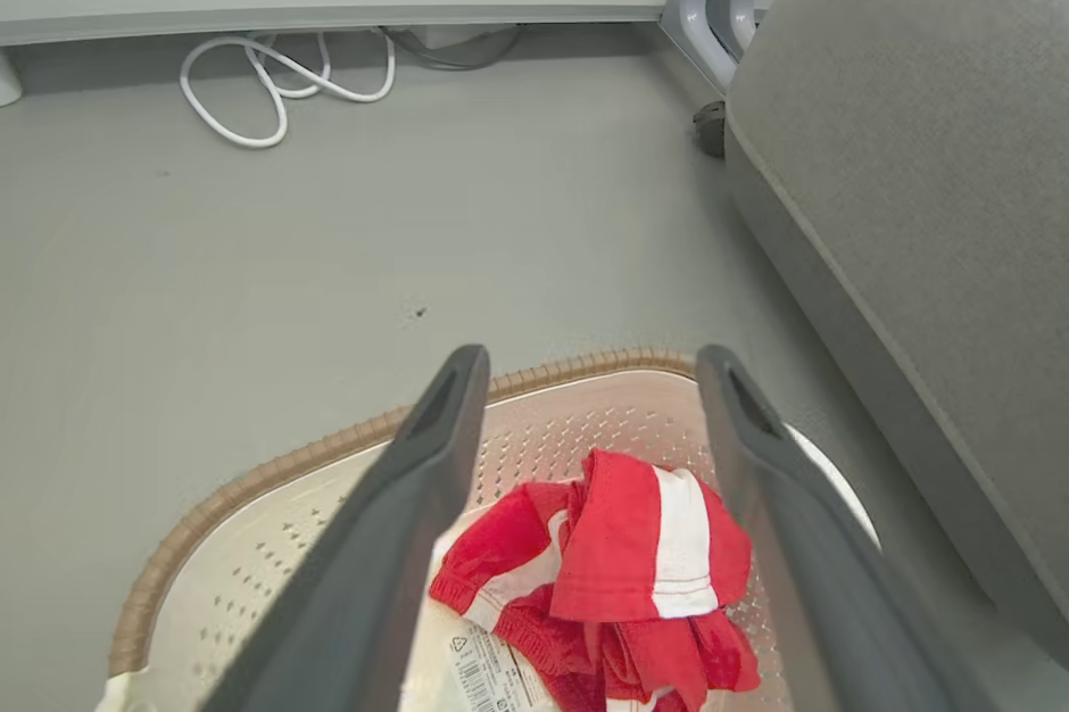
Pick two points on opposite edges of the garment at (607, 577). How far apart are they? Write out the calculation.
Real span ≈ 15.5 cm
Edges: (514, 490), (727, 690)
Span in the image = √((727 − 514)² + (690 − 490)²) = 292 px
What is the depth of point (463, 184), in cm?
53.9
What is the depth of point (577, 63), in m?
0.695
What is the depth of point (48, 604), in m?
0.295
